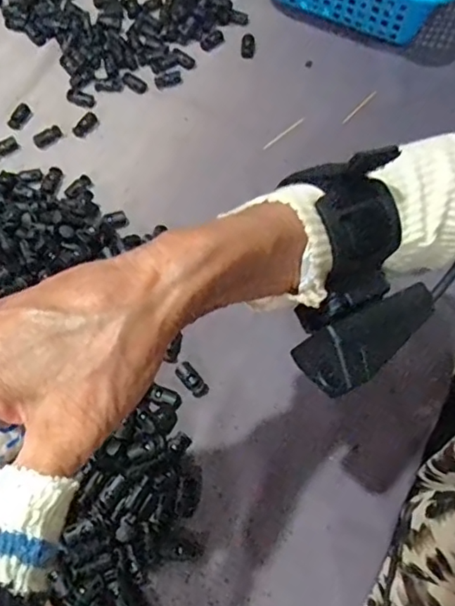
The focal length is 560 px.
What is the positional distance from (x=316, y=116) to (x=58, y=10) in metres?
0.307

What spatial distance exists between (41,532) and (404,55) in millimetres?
640

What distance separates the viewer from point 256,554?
0.391 m

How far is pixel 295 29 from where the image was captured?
0.638m

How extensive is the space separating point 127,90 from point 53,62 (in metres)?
0.088

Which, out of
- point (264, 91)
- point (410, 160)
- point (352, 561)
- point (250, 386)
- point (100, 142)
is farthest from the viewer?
point (264, 91)

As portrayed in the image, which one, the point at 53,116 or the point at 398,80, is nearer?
the point at 53,116

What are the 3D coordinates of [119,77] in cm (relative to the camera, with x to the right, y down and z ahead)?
(-11.5, -23.6, 58.6)

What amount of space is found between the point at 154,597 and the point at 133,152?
38.8 centimetres

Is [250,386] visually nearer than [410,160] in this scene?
No

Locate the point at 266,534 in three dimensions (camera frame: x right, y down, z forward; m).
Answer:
(0.027, 0.164, 0.397)

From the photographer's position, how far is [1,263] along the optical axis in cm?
42.9

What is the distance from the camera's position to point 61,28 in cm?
59.9

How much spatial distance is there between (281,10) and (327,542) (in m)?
0.565

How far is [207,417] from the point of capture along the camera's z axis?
0.433m

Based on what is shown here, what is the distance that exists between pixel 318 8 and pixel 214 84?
0.155m

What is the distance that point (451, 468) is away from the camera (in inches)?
15.37

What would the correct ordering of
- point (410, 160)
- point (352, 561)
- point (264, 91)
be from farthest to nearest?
1. point (264, 91)
2. point (352, 561)
3. point (410, 160)

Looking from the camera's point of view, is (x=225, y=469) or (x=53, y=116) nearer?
(x=225, y=469)

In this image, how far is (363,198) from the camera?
0.243m

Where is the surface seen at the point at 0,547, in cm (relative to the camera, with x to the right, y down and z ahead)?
(-6.7, 7.2, 16.0)

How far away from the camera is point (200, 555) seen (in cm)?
38.7

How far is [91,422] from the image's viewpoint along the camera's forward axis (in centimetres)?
17.5
